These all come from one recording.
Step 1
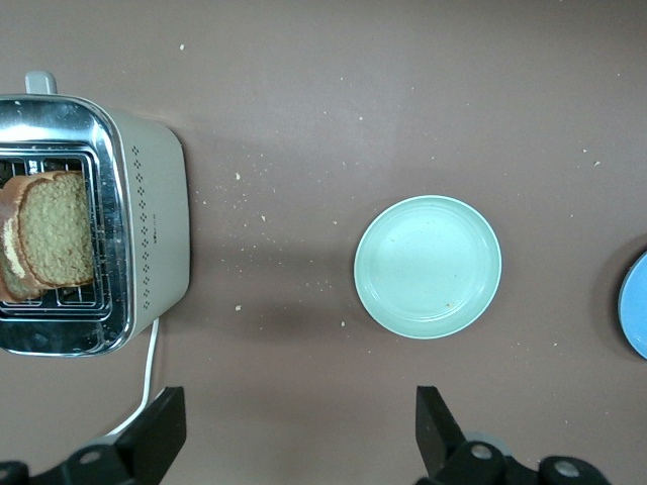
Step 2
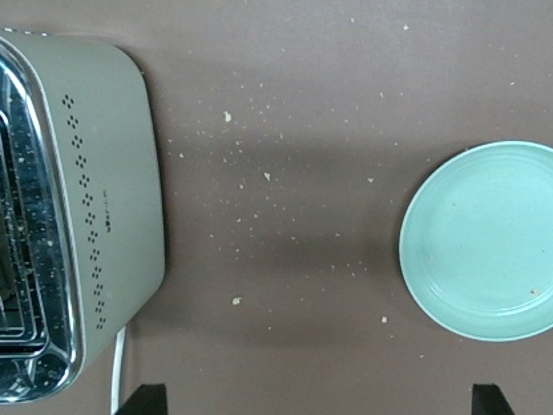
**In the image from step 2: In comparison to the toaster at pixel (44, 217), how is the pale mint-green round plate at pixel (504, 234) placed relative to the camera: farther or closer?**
farther

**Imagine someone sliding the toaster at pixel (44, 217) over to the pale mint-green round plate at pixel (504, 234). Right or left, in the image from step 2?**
right

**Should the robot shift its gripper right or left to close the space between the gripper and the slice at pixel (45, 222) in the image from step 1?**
left

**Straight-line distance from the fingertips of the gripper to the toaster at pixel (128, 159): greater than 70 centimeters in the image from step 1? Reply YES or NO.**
NO

